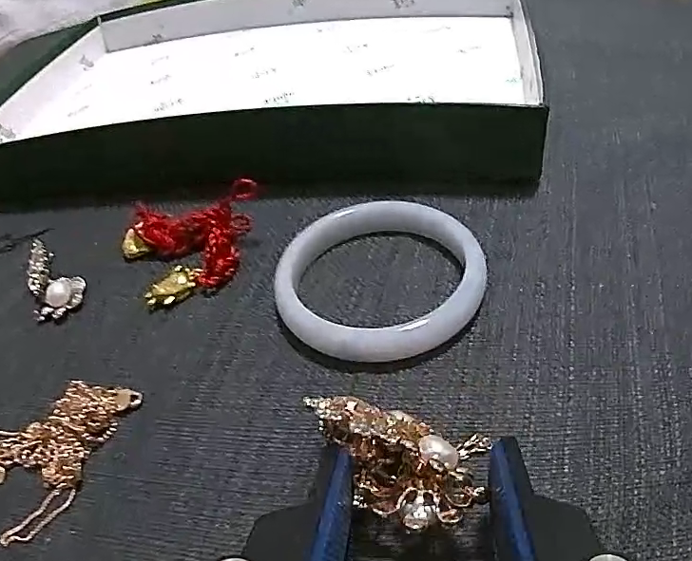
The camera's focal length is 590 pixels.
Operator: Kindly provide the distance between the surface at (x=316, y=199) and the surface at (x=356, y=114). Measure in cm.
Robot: ~3.8cm
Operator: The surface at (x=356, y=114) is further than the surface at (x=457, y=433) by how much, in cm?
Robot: The surface at (x=356, y=114) is 6.8cm farther back.
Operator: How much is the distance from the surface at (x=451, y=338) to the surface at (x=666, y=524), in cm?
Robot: That's roughly 8.1cm.
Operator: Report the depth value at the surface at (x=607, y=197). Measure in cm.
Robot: Maybe 21.0cm.
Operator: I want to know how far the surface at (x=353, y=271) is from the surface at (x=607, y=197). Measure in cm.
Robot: About 10.4cm apart.
